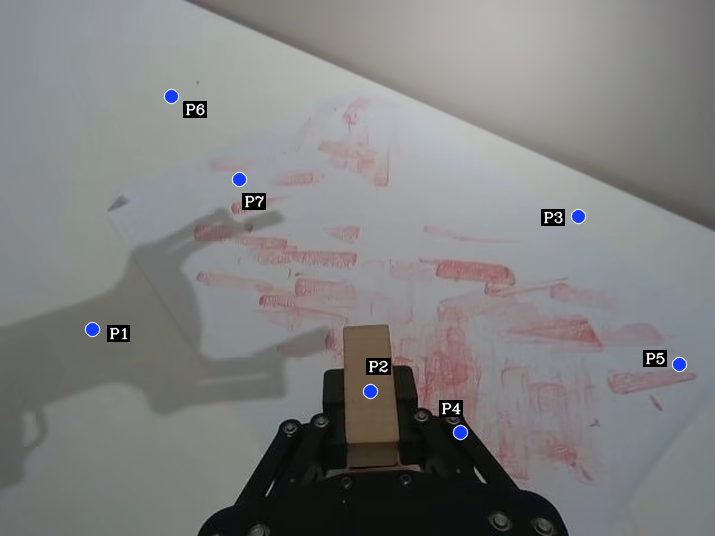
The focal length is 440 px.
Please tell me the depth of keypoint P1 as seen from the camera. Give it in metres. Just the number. 0.22
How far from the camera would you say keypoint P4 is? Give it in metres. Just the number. 0.14
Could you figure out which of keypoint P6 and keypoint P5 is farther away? keypoint P6
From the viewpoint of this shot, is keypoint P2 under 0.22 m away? Yes.
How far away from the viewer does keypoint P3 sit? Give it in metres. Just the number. 0.26
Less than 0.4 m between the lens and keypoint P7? Yes.
